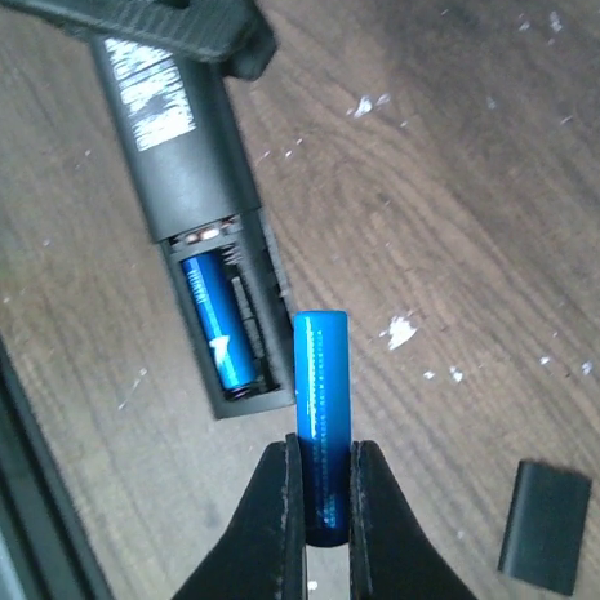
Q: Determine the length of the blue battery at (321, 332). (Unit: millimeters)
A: ~42 mm
